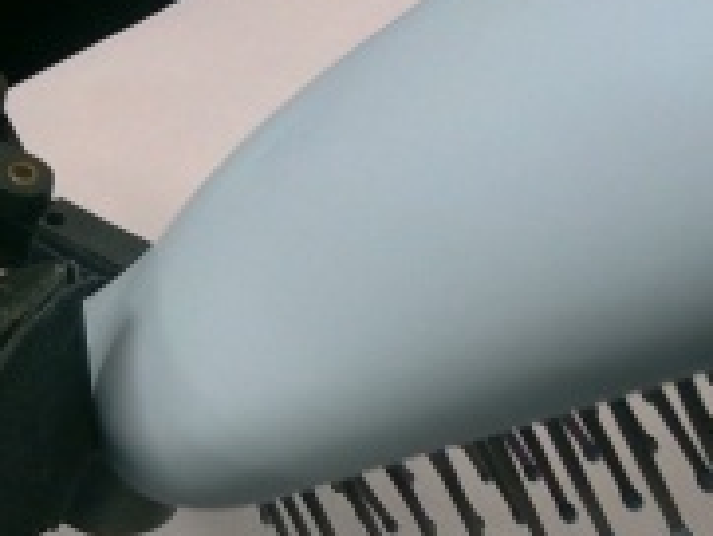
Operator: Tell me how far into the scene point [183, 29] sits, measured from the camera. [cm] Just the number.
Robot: 46.2
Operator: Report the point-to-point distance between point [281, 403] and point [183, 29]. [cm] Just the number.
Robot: 41.8
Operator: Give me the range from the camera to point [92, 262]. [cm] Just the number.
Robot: 13.4
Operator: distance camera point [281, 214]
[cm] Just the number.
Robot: 8.2
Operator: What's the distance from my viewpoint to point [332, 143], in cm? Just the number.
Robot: 8.0
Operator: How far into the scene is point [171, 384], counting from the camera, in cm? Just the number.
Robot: 8.6
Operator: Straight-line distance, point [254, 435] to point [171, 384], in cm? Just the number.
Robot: 1.2
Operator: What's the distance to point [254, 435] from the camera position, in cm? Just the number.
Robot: 8.0
